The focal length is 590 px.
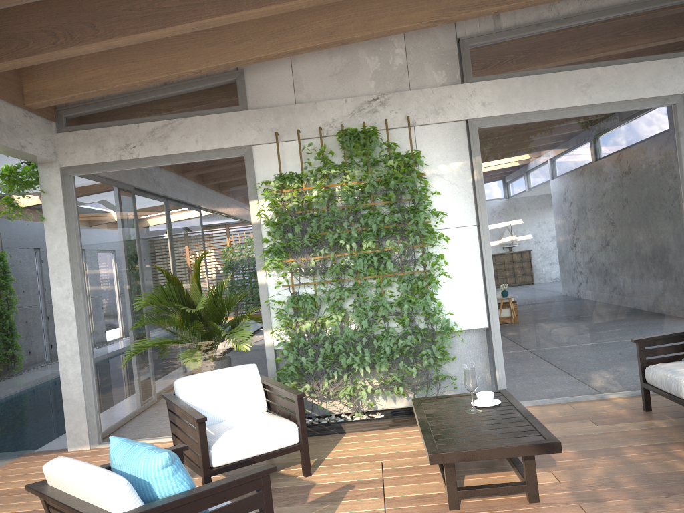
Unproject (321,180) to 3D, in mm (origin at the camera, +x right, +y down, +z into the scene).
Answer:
(-183, -686, 5316)

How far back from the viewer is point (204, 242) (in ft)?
18.2

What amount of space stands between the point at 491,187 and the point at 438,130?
0.71 metres

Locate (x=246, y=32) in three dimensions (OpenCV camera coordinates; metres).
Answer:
(-0.80, -1.88, 4.97)

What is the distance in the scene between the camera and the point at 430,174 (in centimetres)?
543

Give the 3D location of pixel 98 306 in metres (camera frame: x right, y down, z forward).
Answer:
(-2.30, 0.48, 5.59)

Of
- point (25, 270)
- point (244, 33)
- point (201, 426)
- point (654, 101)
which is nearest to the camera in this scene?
point (201, 426)

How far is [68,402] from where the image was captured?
5.54 meters

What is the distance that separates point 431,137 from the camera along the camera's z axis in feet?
17.8

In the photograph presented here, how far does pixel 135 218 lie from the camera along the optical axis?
5576 mm

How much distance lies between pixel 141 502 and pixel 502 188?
4.16 meters

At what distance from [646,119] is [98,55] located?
4.86 m

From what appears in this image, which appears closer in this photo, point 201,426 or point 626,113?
point 201,426

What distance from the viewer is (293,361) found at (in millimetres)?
5302

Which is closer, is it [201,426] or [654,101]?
[201,426]

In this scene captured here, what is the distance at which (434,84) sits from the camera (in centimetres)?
543

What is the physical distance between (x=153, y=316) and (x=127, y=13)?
8.82 ft

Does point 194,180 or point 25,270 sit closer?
point 194,180

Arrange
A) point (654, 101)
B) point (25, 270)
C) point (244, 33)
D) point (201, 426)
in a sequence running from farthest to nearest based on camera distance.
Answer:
point (25, 270)
point (654, 101)
point (244, 33)
point (201, 426)

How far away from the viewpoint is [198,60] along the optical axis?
499cm

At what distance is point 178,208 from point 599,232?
153 inches

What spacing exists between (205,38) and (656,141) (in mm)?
4089

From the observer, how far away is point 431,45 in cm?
543
